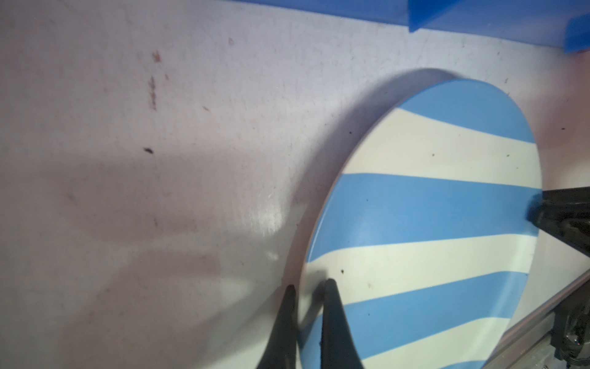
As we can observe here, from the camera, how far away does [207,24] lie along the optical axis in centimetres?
7.1

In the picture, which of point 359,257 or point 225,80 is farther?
point 359,257

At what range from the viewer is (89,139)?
64 mm

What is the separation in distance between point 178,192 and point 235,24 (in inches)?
2.39

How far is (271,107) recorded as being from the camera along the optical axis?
0.083 m

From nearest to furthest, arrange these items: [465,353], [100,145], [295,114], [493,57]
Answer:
1. [100,145]
2. [295,114]
3. [493,57]
4. [465,353]

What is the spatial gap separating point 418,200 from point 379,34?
0.079 metres

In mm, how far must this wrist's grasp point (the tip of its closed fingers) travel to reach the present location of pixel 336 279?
22

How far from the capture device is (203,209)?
0.264ft

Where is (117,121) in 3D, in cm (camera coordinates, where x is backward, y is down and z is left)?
(-6.6, -1.8, 5.7)

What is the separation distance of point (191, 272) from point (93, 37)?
0.259 feet

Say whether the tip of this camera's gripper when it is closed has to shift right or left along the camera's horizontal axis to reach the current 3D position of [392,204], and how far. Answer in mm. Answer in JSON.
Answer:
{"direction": "right", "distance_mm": 49}

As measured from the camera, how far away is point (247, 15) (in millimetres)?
75

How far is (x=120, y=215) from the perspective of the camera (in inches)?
2.77

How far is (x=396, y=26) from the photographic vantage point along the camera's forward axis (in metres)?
0.099

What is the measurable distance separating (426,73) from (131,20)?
12.9 centimetres

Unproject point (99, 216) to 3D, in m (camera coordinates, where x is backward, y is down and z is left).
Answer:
(-0.068, 0.011, 0.065)

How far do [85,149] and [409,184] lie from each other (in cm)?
12.9

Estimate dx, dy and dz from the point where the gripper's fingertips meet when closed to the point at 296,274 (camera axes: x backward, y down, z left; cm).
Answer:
(-0.7, -0.8, -0.1)

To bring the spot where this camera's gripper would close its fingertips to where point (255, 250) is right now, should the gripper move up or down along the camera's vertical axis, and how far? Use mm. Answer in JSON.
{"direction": "up", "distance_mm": 22}

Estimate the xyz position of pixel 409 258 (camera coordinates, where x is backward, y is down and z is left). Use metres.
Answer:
(-0.114, 0.040, -0.063)

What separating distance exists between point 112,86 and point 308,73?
0.223 feet

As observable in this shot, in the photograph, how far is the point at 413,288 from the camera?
4.72 inches

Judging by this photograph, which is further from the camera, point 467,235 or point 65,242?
point 467,235

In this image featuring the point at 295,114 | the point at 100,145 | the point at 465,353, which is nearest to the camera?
the point at 100,145

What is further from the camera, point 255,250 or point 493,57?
point 493,57

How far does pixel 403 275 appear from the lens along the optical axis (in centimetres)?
11.5
